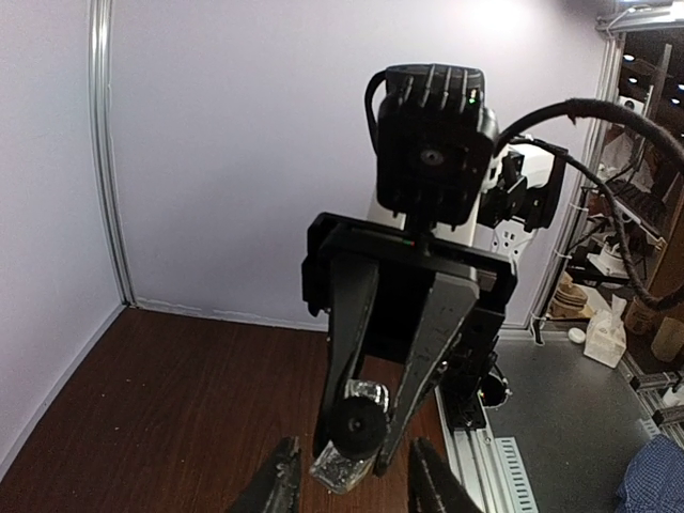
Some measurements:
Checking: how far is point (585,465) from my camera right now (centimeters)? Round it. 47 cm
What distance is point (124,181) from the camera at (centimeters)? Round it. 67 cm
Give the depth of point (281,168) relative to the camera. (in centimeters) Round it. 66 cm
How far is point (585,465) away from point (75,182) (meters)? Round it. 1.10 m
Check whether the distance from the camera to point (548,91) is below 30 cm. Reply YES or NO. NO
